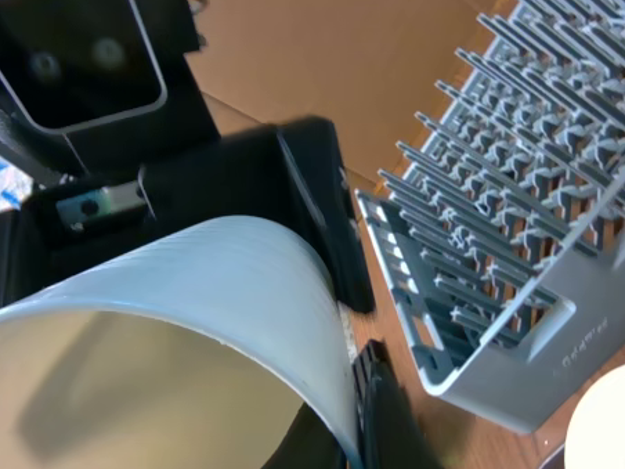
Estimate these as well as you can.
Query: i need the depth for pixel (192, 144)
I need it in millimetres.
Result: 172
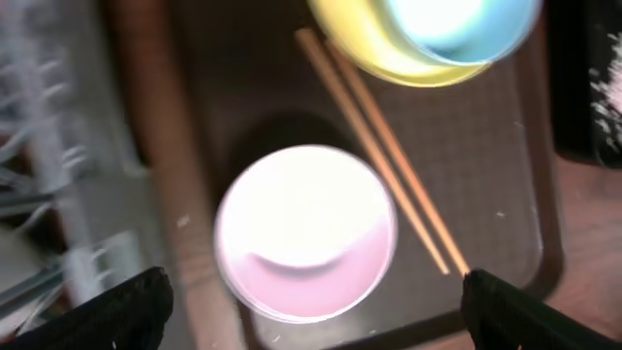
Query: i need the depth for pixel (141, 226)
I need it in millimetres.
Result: 208
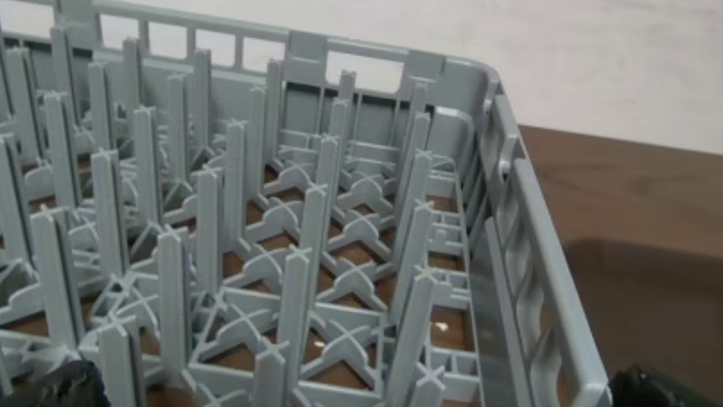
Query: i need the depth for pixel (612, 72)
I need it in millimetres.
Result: 590
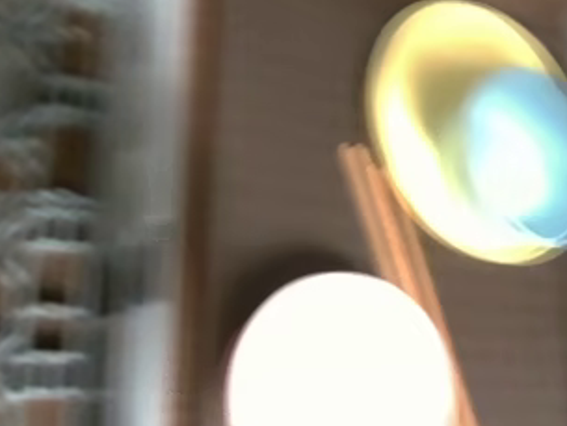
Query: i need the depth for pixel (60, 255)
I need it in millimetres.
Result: 282
